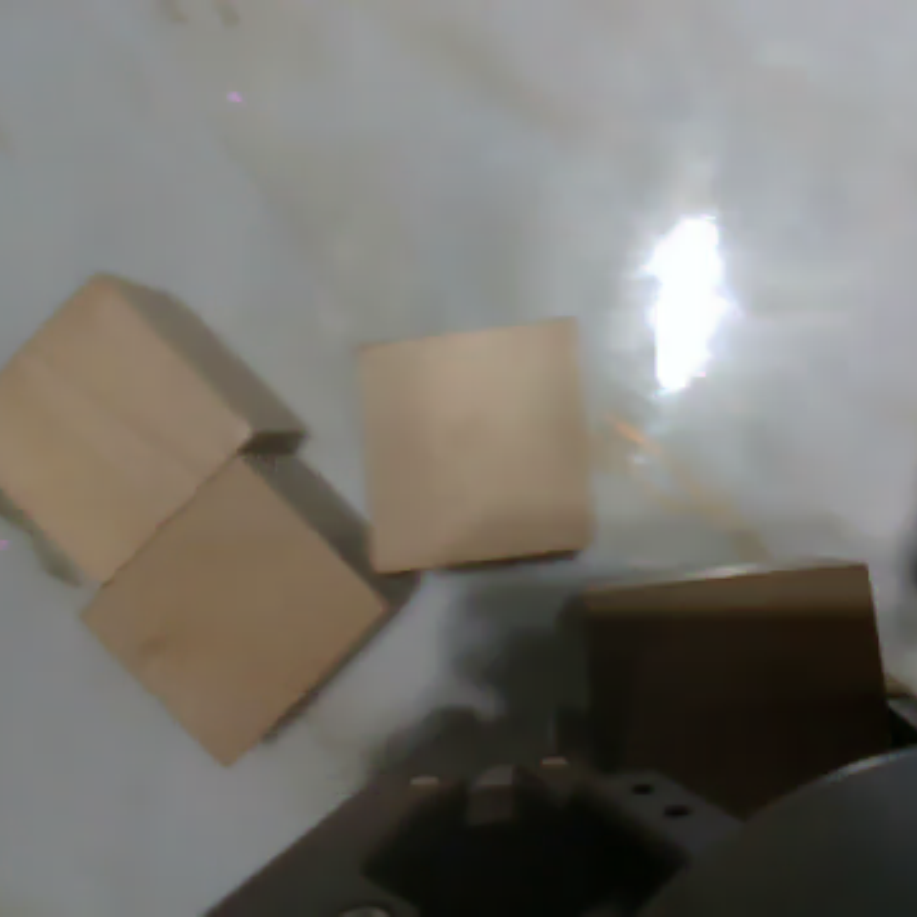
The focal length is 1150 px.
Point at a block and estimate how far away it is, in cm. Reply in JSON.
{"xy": [123, 403], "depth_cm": 24.9}
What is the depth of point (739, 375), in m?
0.291
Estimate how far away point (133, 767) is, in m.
0.302
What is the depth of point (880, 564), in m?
0.292
